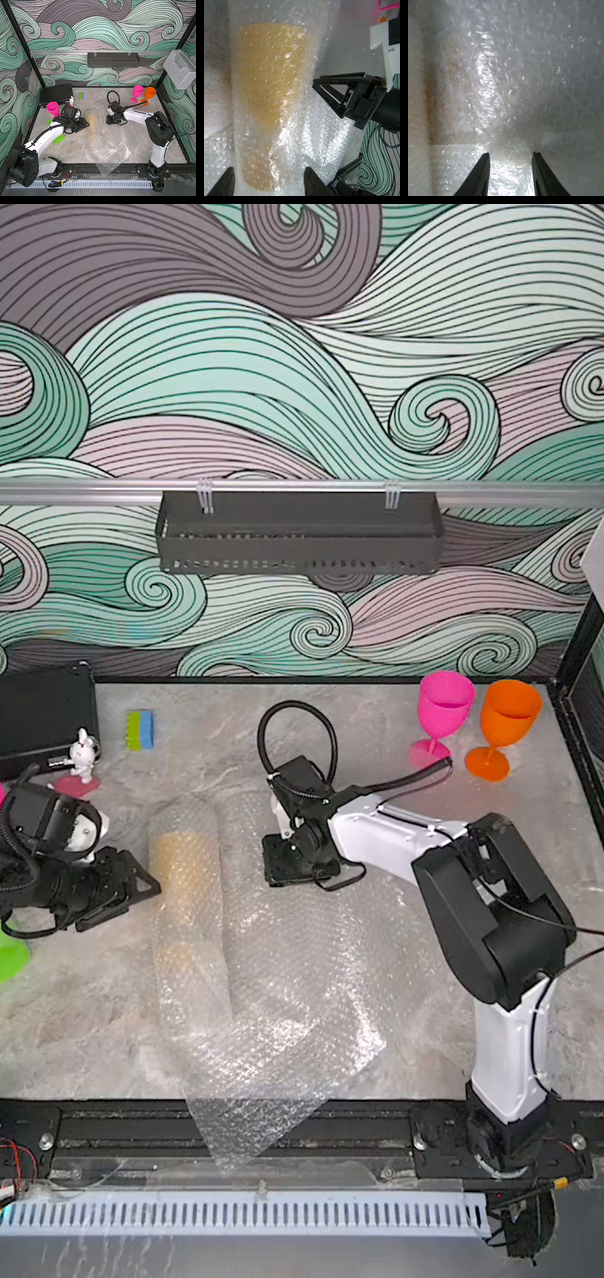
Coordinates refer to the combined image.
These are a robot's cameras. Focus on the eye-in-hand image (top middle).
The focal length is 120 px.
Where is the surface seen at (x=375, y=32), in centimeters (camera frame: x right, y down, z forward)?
(9.9, -8.7, 21.0)

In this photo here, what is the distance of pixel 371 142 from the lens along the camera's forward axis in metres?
0.742

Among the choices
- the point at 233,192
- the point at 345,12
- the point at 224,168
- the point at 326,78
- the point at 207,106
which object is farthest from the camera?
the point at 345,12

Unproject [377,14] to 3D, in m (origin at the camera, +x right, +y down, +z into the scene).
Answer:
(0.218, -0.241, 0.460)

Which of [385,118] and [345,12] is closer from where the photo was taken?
[385,118]

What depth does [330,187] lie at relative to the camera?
18.64 inches

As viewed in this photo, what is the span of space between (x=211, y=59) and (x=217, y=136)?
9.5 centimetres

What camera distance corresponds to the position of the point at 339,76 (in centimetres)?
24.6

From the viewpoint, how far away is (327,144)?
0.395m

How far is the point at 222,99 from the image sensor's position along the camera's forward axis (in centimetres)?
14.0

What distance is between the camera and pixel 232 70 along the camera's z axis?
0.142 m

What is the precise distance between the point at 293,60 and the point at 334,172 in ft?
1.596

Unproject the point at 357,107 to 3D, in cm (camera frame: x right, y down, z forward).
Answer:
(8.0, 1.3, 21.8)

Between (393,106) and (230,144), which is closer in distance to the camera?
(230,144)

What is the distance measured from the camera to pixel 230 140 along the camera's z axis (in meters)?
0.158

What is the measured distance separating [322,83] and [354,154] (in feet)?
1.644

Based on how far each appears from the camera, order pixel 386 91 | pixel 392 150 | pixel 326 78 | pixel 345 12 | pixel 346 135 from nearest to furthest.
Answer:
pixel 386 91 < pixel 326 78 < pixel 345 12 < pixel 346 135 < pixel 392 150

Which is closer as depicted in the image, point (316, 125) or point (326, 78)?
point (326, 78)

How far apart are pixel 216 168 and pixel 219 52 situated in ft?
0.495

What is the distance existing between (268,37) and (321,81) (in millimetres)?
165

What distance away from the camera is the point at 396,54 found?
0.207 m

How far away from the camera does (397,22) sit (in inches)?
7.79

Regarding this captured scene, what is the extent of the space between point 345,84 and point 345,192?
0.410 m
